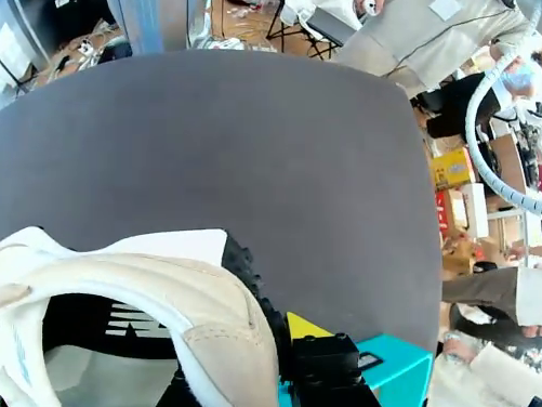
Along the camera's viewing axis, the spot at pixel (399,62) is 60.5 centimetres out.
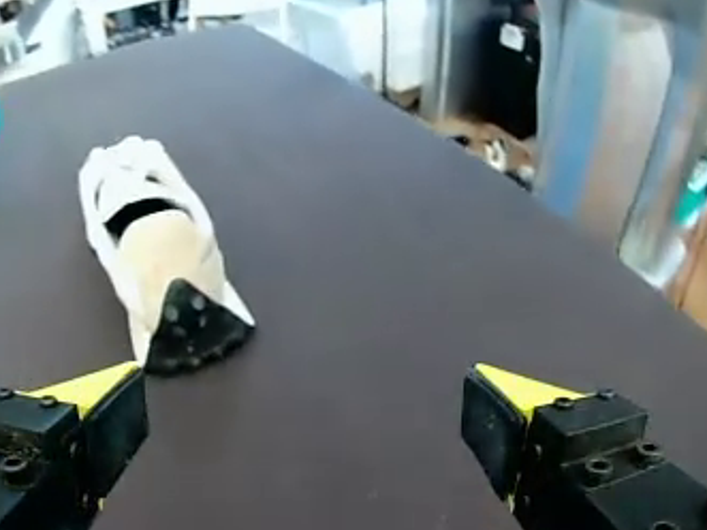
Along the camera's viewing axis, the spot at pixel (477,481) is 25.8 centimetres out.
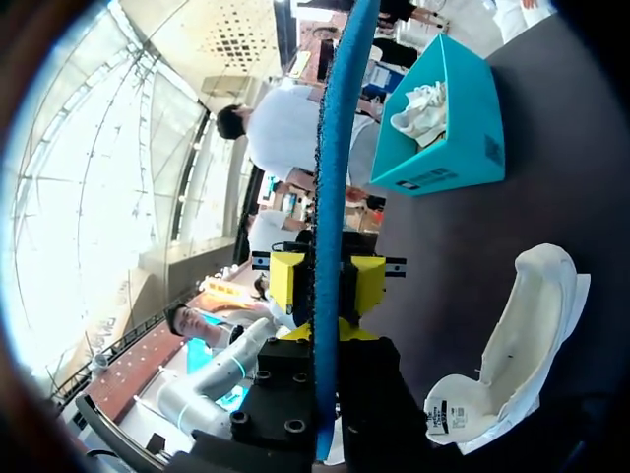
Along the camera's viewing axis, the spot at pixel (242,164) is 617.4 centimetres out.
